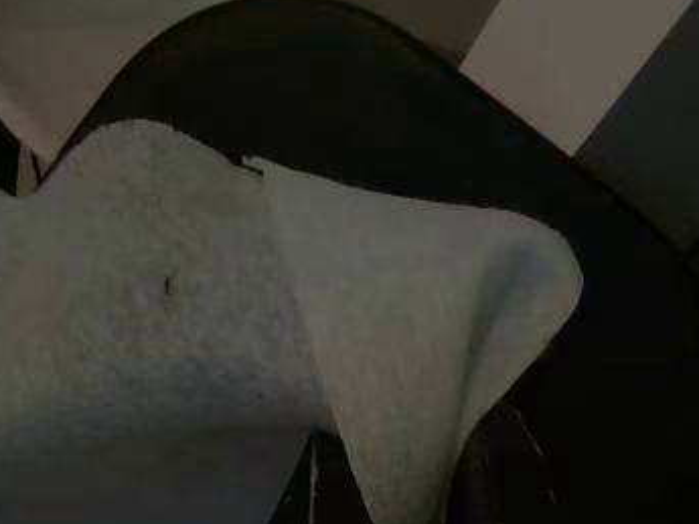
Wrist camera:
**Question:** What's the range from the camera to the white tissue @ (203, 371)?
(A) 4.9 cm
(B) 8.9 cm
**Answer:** B

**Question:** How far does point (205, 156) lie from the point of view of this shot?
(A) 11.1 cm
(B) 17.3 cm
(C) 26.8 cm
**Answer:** A

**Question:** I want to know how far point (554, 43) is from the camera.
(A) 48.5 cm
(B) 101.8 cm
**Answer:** A

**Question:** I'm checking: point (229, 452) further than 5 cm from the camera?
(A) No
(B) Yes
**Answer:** B

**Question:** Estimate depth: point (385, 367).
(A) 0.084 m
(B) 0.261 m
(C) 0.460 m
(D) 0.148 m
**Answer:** A

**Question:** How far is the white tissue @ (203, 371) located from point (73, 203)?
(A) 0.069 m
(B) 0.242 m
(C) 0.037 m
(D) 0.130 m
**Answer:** C

